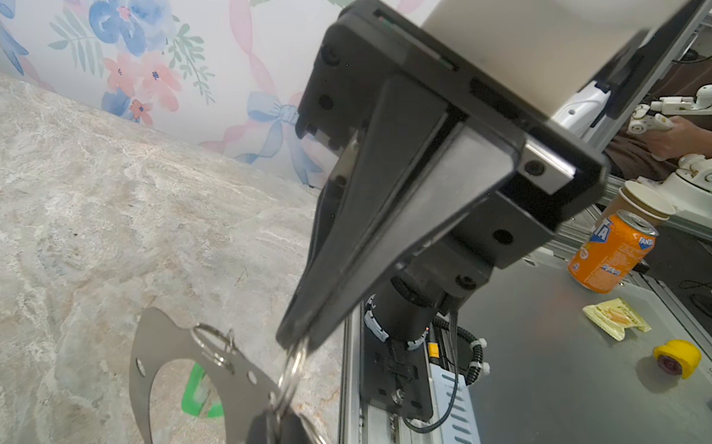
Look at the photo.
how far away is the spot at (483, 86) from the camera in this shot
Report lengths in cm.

14.3 cm

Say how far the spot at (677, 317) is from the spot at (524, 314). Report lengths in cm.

33.1 cm

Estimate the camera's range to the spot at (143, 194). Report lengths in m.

0.474 m

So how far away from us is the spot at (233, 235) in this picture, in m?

0.487 m

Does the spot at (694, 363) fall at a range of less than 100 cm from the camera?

yes

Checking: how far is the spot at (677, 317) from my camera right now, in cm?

76.8 cm

